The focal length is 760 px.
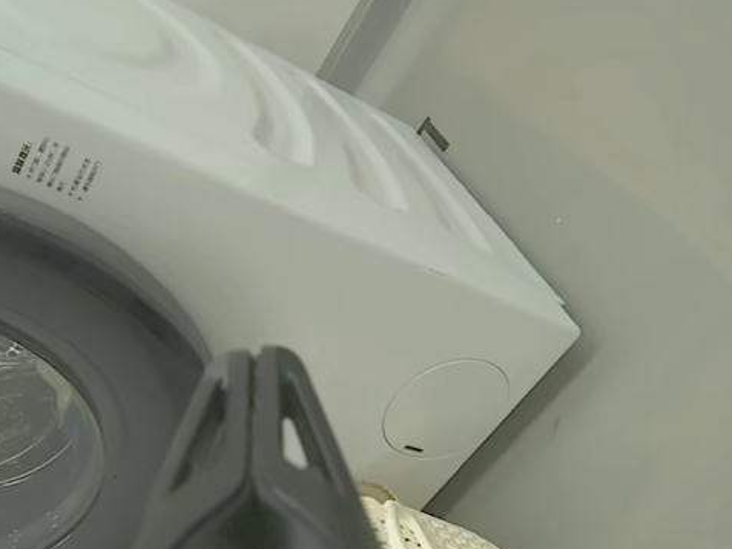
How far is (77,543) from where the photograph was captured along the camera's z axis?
598mm

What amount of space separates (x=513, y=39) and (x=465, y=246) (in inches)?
17.70

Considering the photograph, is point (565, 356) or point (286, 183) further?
point (565, 356)

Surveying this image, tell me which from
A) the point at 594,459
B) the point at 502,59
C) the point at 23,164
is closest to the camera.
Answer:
the point at 23,164

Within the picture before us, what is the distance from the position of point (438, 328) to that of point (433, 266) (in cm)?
5.8

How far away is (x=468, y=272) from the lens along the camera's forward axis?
1.819 ft

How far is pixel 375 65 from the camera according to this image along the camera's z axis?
1146 mm

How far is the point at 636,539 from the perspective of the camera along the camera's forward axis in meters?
0.571

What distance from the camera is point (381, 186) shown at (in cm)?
57.9

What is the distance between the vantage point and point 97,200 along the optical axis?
442 millimetres

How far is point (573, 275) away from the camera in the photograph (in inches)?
28.13

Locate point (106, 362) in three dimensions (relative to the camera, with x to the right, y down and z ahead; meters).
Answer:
(-0.168, 0.057, 0.471)

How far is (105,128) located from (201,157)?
2.35 inches

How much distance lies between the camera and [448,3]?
110.3cm

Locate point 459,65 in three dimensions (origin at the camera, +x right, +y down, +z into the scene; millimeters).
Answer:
(118, -275, 1018)

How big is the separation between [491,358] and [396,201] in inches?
5.70

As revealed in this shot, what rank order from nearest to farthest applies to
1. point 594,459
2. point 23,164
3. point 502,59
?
point 23,164 → point 594,459 → point 502,59

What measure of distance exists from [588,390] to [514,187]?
0.862 ft

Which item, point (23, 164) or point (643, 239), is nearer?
point (23, 164)

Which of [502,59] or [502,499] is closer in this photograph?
[502,499]

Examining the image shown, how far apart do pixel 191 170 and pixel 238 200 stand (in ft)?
0.118

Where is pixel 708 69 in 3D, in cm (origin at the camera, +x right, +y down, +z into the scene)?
(28.5, -17.3, 68.0)

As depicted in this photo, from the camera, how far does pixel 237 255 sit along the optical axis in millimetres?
491
